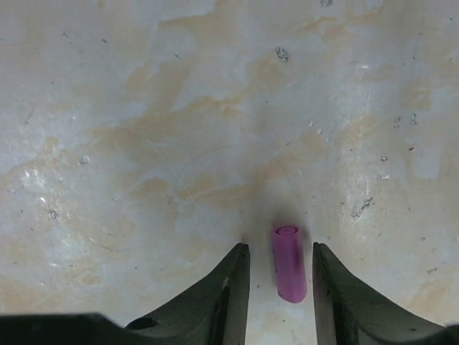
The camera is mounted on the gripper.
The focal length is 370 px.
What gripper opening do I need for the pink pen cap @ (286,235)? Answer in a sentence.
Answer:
It's about 1 cm across.
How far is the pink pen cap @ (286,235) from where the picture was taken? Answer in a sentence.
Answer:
The camera is 15 cm from the pink pen cap @ (286,235).
